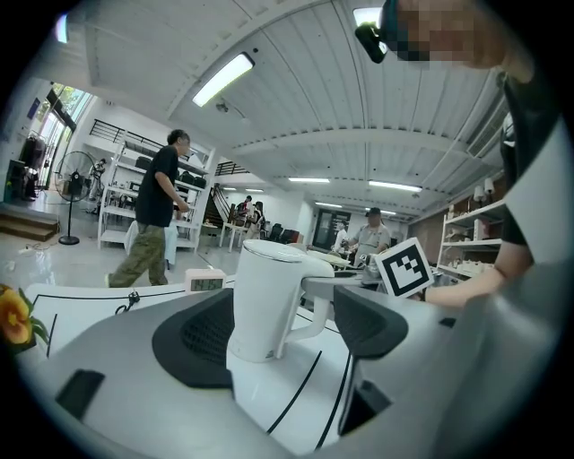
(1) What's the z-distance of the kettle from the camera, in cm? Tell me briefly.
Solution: The camera is separated from the kettle by 21 centimeters.
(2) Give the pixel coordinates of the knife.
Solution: The camera can't see the knife from here.
